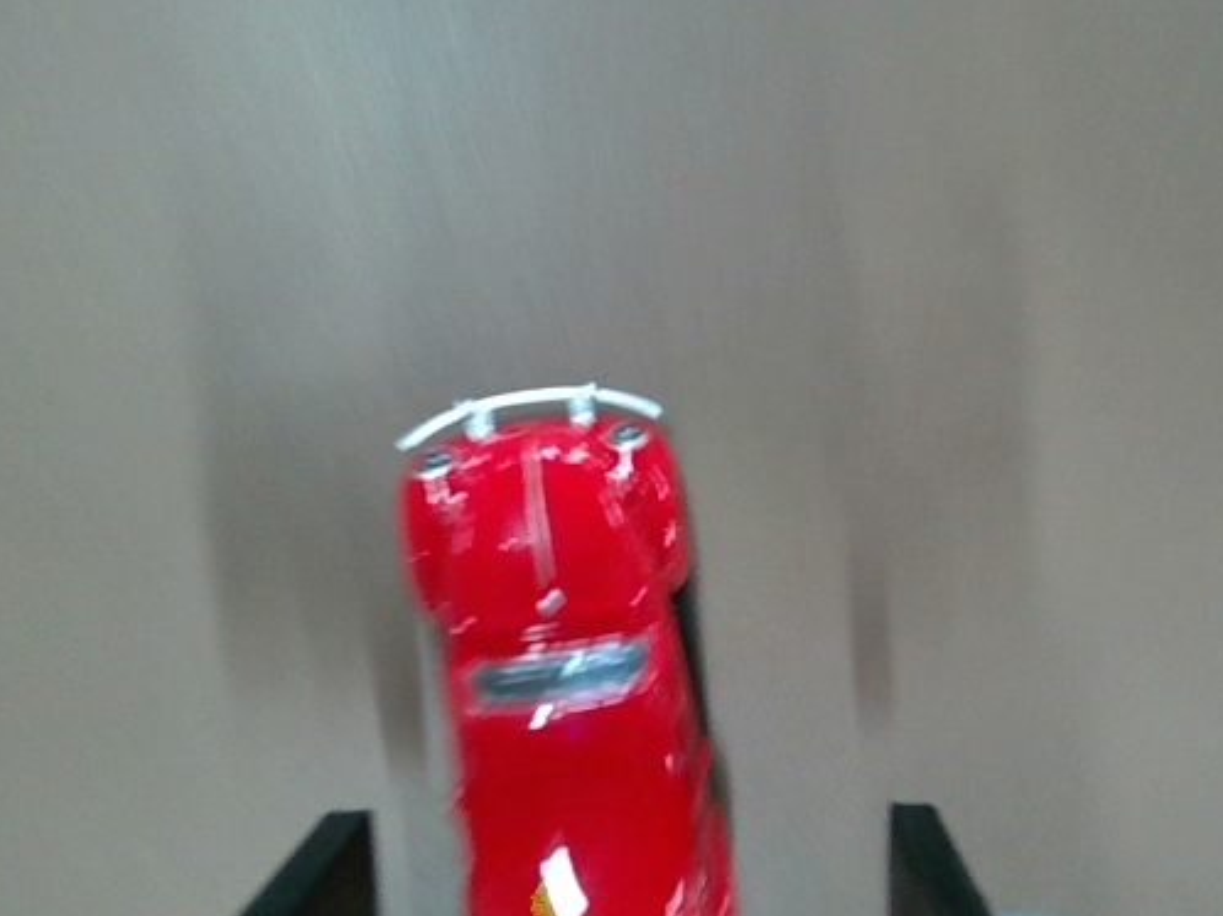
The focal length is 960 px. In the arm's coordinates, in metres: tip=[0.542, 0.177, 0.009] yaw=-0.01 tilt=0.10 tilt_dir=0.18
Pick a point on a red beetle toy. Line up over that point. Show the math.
Red beetle toy: at (568, 710)
Spot straight below the gripper: (635, 834)
Offset right in the picture ≈ -0.010 m
Offset up in the picture ≈ 0.026 m
Picture right, in the arm's axes = (cos(yaw), sin(yaw)) = (cos(-0.01), sin(-0.01)) = (1.000, -0.010)
Picture up, in the arm's axes = (-sin(yaw), cos(yaw)) = (0.010, 1.000)
Move = offset right × picture right + offset up × picture up = -0.010 × (1.000, -0.010) + 0.026 × (0.010, 1.000) = (-0.010, 0.026) m
New position = tip + move = (0.542, 0.177) + (-0.010, 0.026) = (0.532, 0.203) m
Length of the move = √((-0.010)² + 0.026²) = 0.028 m
Lined up before the move (within 0.02 m)? 0.028 ≥ 0.02, so no
